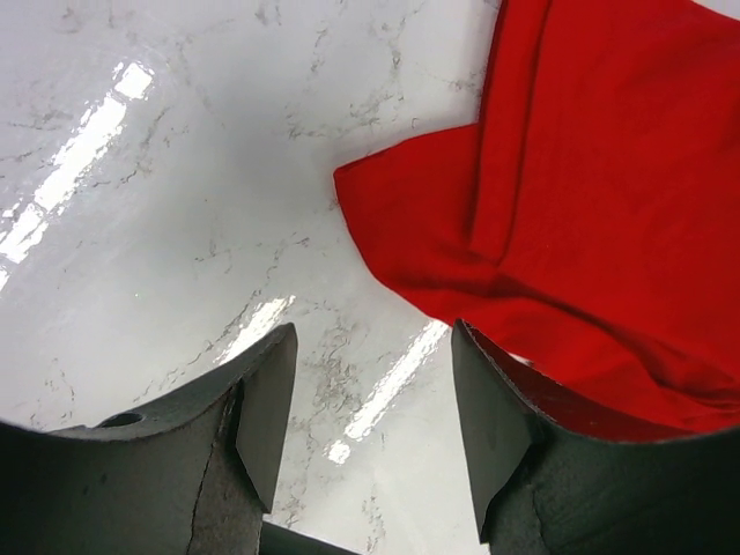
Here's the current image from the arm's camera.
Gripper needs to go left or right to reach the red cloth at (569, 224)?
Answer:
right
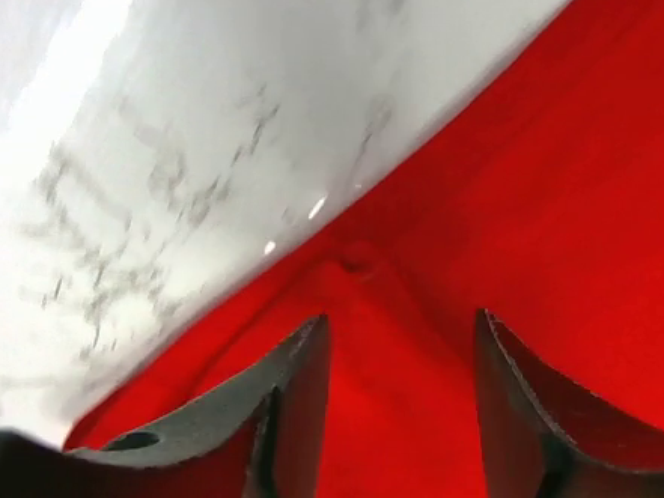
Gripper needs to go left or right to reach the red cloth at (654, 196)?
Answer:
right
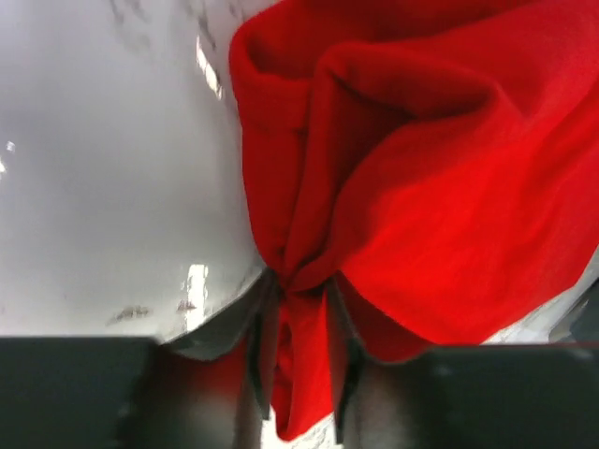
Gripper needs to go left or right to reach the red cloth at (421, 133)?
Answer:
right
